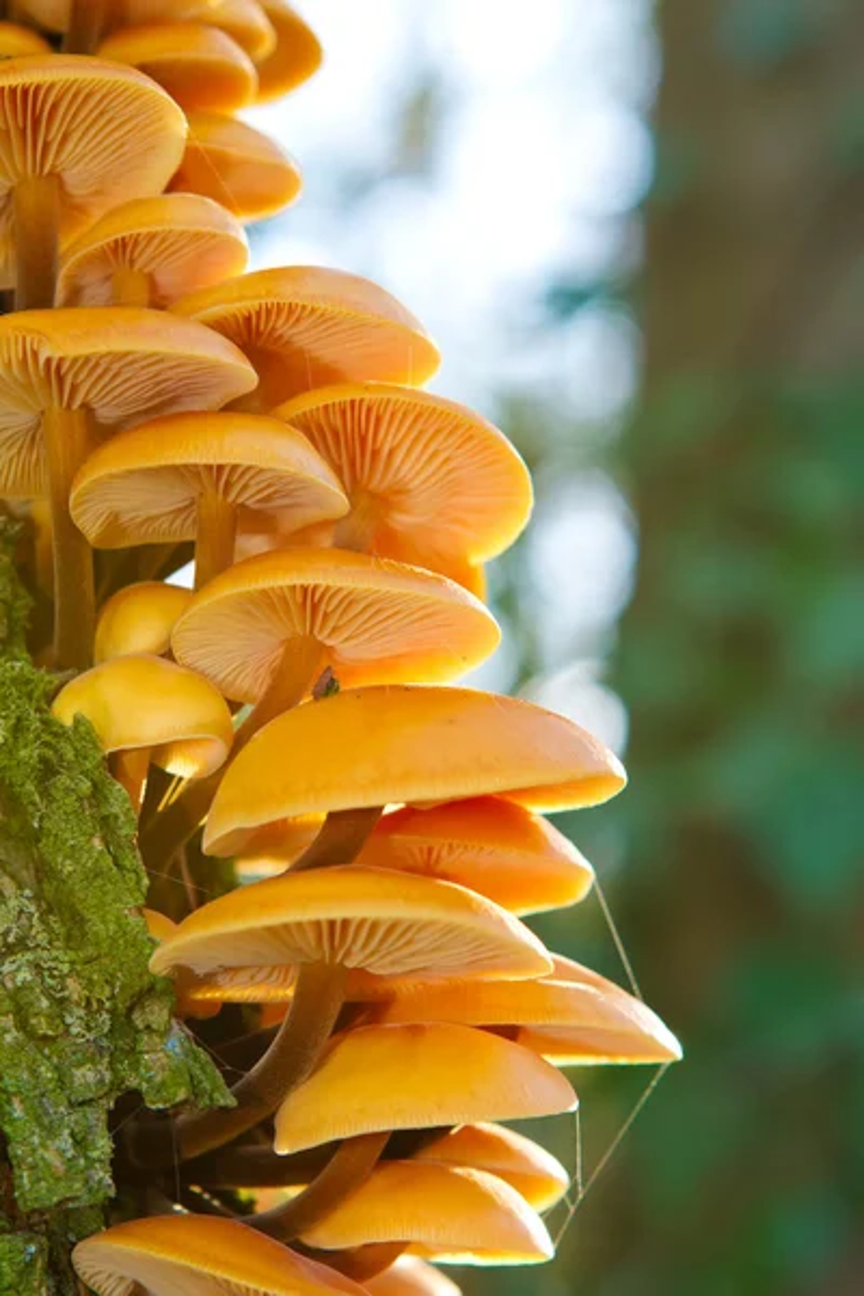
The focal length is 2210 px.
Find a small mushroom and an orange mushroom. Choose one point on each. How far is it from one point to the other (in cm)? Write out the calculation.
Small mushroom: at (199, 484), depth: about 28.0 cm
Orange mushroom: at (314, 329), depth: about 28.1 cm
Difference across the image: about 2.5 cm
Depth difference = 28.1 - 28.0 = 0.1 cm
Straight-line distance = sqrt(difference across the image^2 + depth difference^2) = sqrt(2.5^2 + 0.1^2) = 2.5 cm
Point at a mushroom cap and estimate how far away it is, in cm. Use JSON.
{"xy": [409, 759], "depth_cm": 24.4}
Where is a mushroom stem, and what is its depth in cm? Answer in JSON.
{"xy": [68, 538], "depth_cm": 28.1}
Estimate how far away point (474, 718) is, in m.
0.248
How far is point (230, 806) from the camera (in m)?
0.250
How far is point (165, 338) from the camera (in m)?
0.257
